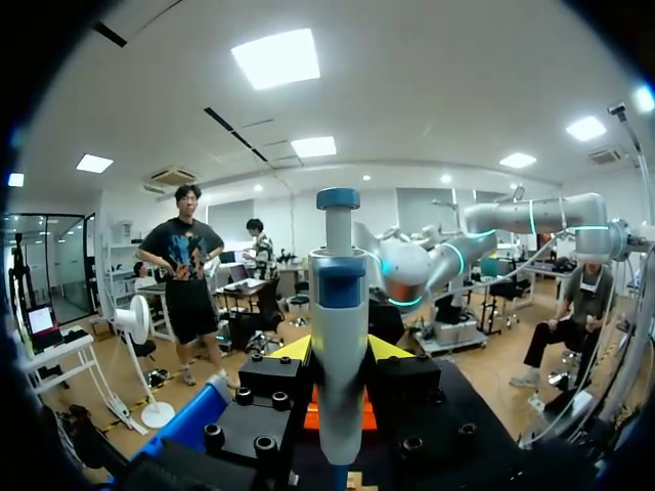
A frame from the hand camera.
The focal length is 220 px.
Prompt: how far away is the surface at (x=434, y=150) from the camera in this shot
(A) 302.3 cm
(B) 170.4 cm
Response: A

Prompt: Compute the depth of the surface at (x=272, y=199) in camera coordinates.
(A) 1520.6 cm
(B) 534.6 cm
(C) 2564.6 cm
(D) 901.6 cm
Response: B

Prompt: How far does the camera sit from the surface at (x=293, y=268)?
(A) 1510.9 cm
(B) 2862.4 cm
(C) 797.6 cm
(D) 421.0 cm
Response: D

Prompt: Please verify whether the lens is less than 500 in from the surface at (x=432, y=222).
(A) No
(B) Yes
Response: B

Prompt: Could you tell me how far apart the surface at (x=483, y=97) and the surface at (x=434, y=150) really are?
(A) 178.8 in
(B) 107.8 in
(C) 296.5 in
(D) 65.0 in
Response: D

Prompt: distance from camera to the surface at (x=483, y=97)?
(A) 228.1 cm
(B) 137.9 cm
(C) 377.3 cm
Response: B

